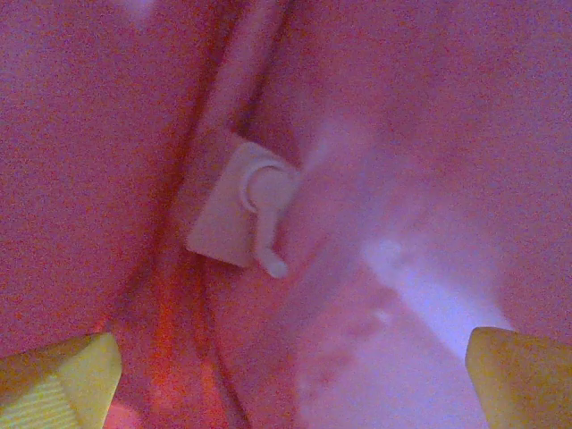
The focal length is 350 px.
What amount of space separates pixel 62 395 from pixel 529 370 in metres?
0.097

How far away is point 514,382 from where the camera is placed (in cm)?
7.6

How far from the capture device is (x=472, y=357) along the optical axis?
0.092 meters

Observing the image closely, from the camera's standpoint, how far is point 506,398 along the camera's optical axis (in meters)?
0.079

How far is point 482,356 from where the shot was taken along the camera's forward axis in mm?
87

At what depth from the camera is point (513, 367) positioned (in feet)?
0.249

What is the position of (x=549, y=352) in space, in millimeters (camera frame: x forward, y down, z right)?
(74, 30, 56)

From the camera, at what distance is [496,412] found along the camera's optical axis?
0.271 ft

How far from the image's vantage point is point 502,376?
80mm

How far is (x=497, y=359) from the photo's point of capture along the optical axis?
81 mm

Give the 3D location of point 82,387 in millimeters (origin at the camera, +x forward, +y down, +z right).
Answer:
(79, 40, -47)

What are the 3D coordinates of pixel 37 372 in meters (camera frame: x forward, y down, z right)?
(0.070, 0.032, -0.051)

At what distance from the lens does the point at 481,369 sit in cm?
8.8

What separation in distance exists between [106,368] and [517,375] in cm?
9.8
